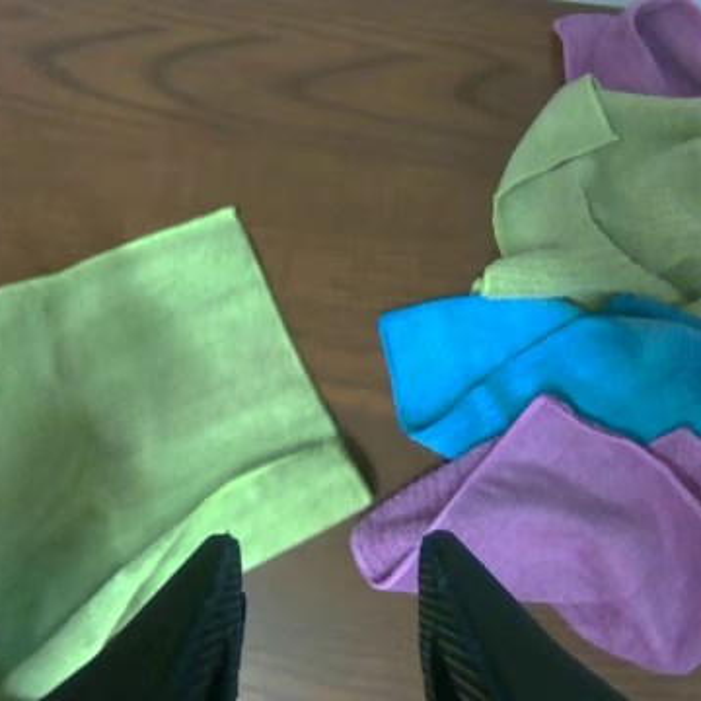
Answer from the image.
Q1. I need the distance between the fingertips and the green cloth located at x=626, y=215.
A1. 383 mm

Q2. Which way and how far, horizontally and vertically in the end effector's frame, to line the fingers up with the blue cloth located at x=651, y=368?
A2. 197 mm to the right, then 99 mm down

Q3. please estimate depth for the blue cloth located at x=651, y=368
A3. 382 mm

